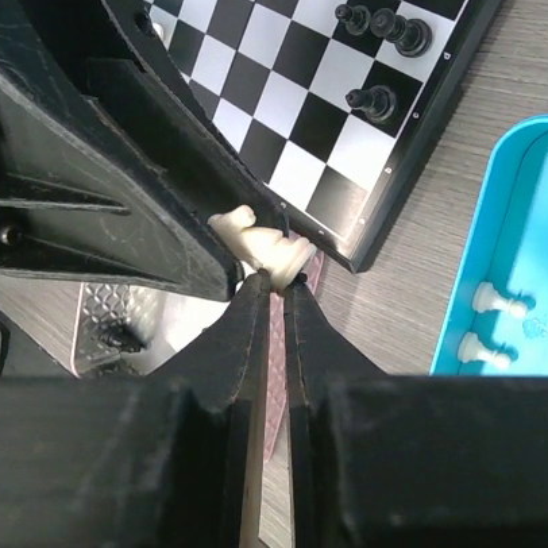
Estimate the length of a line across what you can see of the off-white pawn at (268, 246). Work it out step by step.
Actual size: about 2.6 cm
Edges: (229, 212), (299, 272)
Size in pixels = sqrt((299 - 229)^2 + (272 - 212)^2) = 92 px
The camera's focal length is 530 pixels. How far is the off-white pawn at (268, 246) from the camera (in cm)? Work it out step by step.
Depth = focal length * actual size / size in pixels = 530 * 2.6 / 92 = 15.0 cm
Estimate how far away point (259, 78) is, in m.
0.330
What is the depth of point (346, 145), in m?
0.296
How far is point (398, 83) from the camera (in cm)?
27.4
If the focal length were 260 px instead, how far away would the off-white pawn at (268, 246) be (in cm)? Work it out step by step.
Depth = focal length * actual size / size in pixels = 260 * 2.6 / 92 = 7.3 cm
